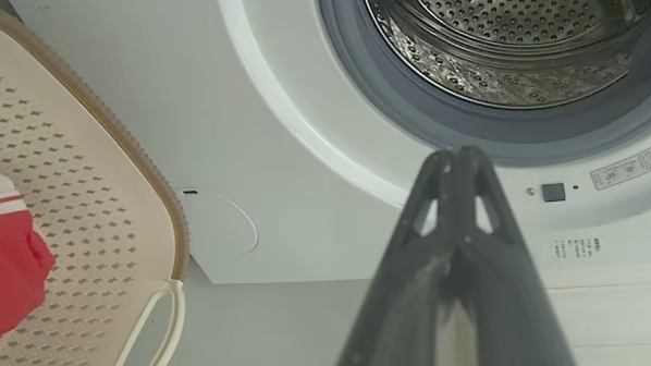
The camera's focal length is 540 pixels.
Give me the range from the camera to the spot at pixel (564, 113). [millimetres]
~486mm
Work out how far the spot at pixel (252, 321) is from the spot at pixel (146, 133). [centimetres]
~38.2cm
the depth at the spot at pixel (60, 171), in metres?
~0.541m
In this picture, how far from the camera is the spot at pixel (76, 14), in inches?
~21.2in
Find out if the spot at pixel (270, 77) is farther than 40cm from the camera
yes
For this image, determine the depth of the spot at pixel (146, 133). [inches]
~24.1in
